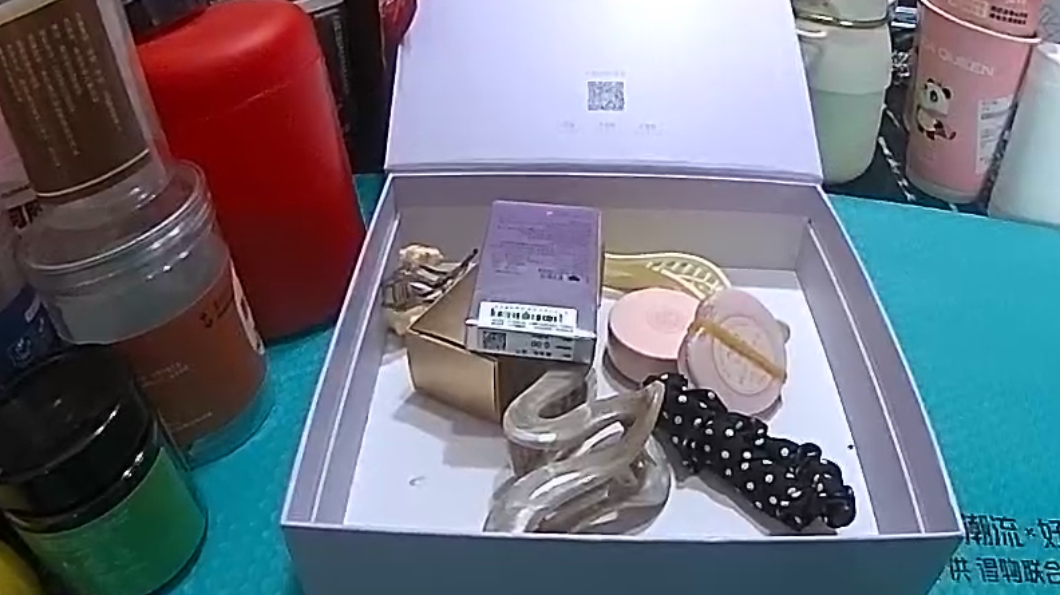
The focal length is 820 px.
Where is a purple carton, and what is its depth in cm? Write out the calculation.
Position in the image: (536, 281)
Edges: (475, 276), (600, 288)
Size in the image = √((600 - 475)² + (288 - 276)²) = 126 px
True size ≈ 5.1 cm
Distance from the camera = focal length · true size / size in the image = 820 · 5.1 / 126 = 33.2 cm
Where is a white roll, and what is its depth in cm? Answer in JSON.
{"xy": [1053, 134], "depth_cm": 40.8}
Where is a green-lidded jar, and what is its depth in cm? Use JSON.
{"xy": [98, 482], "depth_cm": 25.7}
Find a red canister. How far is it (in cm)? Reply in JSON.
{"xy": [238, 161], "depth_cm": 33.4}
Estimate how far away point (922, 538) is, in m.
0.23
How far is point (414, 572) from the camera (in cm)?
25.5
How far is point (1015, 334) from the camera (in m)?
0.37
